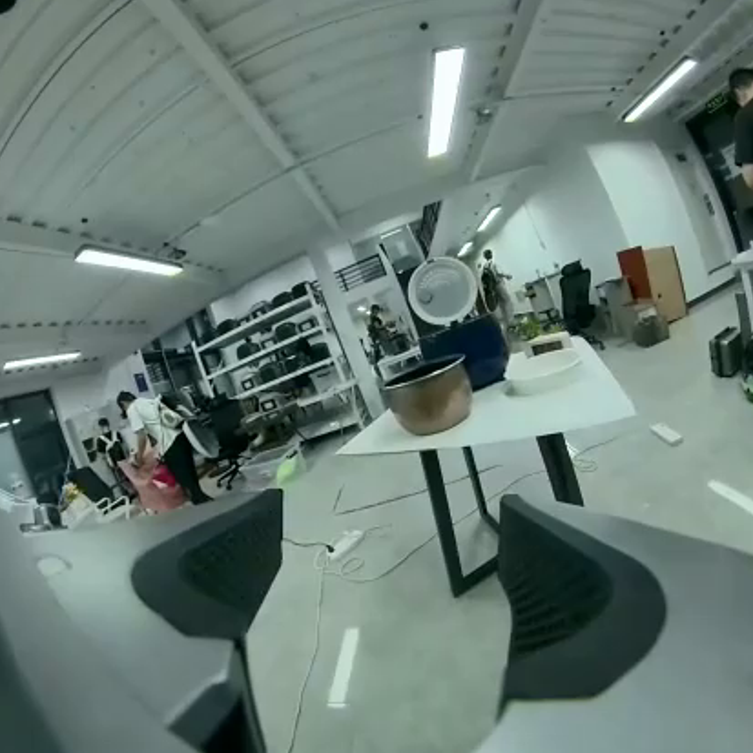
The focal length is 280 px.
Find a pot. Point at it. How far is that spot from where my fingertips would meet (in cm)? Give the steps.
Where the fingertips would meet: at (371, 491), depth: about 10.7 cm
Pot: at (427, 392), depth: about 61.1 cm
Ahead = object depth - fingertip depth = 61.1 - 10.7 = 50.4 cm
Right of the fingertips: about 9.4 cm
Down from the fingertips: about 1.6 cm
Total distance = sqrt(ahead^2 + right^2 + down^2) = sqrt(50.4^2 + 9.4^2 + 1.6^2) = 51.3 cm
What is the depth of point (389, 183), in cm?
325.1
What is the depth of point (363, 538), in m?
1.39
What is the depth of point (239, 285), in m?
3.94
